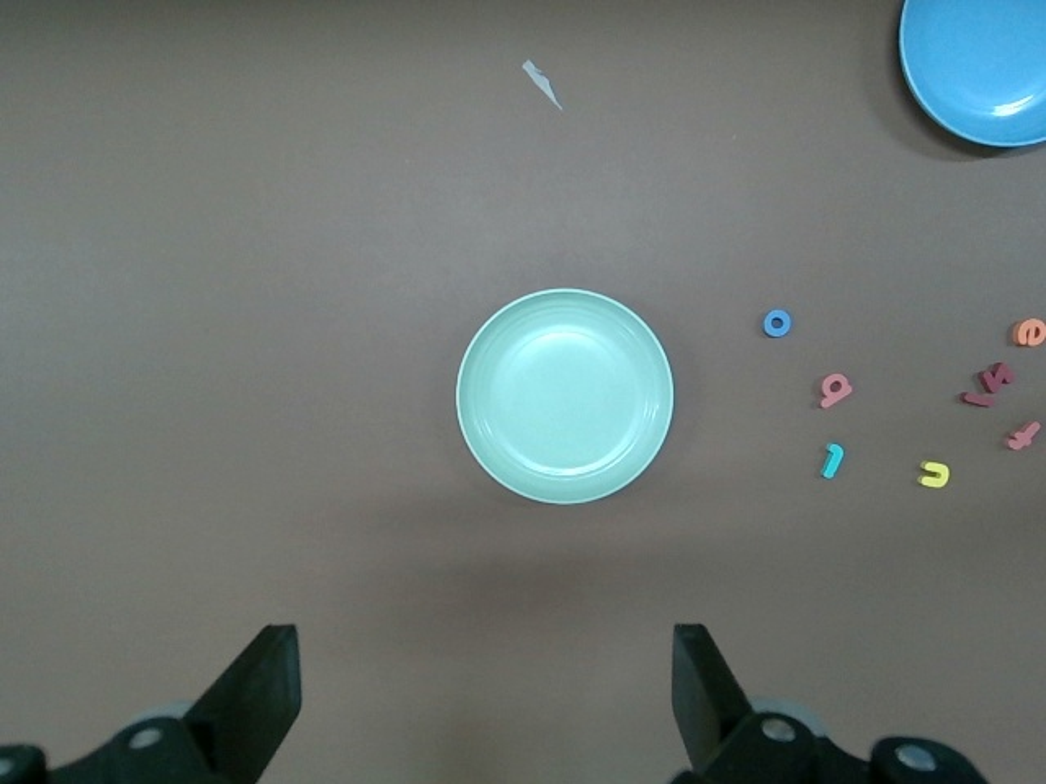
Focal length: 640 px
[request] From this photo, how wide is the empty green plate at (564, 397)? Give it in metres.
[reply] Approx. 0.198 metres
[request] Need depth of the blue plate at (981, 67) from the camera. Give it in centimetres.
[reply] Approx. 56.1 centimetres
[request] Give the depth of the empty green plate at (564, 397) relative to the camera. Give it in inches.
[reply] Approx. 23.5 inches
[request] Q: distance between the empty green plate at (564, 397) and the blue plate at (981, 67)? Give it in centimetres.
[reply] Approx. 47.4 centimetres
